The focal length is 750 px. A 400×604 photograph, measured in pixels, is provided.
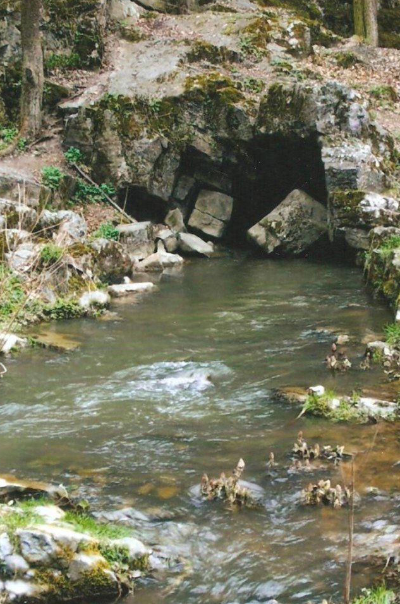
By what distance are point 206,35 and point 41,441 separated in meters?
14.2

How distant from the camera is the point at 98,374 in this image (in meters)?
8.74

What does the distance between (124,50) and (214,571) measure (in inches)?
646

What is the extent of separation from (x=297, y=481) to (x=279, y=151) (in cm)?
1115

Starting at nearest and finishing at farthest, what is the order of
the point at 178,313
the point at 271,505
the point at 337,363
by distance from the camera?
the point at 271,505, the point at 337,363, the point at 178,313

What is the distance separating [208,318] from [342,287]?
2.76 meters

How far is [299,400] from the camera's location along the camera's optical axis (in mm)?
7584

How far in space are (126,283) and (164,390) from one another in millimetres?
5089

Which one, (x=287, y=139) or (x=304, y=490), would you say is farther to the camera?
(x=287, y=139)

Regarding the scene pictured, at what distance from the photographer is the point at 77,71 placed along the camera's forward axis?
59.8 feet

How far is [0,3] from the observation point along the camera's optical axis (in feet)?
57.5

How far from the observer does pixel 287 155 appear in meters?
16.0

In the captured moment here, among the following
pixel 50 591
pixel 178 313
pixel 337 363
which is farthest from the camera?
pixel 178 313

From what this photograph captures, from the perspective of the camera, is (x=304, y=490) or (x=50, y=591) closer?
(x=50, y=591)

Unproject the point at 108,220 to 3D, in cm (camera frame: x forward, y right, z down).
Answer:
(1532, -190, -170)

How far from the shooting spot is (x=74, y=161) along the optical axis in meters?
15.9

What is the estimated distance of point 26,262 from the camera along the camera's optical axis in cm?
1147

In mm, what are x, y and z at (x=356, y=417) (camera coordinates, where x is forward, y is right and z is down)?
(7030, 1445, 1059)

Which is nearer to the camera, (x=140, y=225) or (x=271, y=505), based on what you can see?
(x=271, y=505)

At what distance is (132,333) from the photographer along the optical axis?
1038 centimetres

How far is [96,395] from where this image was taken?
8.08 meters

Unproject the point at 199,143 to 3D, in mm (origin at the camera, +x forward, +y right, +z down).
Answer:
(15959, -14, -3436)

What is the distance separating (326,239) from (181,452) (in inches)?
385
